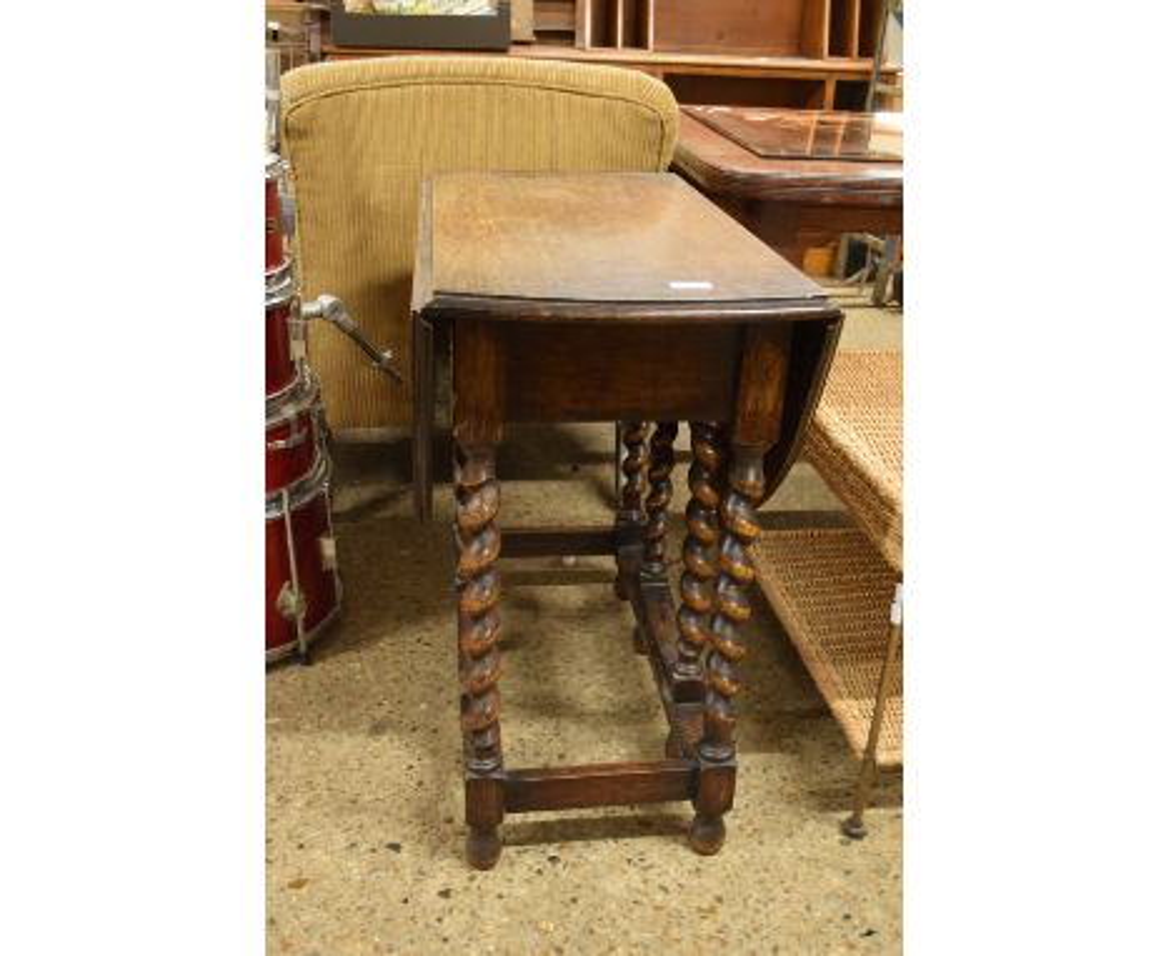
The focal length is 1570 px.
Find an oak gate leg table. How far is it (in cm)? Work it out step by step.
Pixel: (634, 364)
Endpoints: (604, 173), (624, 804)
Size in pixels = √((624 - 604)² + (804 - 173)²) = 631 px
Physical size ≈ 77.3 cm
Depth = focal length × physical size / size in pixels = 1570 × 77.3 / 631 = 192.3 cm
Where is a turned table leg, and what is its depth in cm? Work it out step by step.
Pixel: (481, 646)
Endpoints: (476, 446), (486, 867)
Size in pixels = √((486 - 476)² + (867 - 446)²) = 421 px
Physical size ≈ 53.5 cm
Depth = focal length × physical size / size in pixels = 1570 × 53.5 / 421 = 199.5 cm
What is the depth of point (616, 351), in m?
1.847
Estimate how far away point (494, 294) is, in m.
1.764
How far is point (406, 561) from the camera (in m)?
2.766
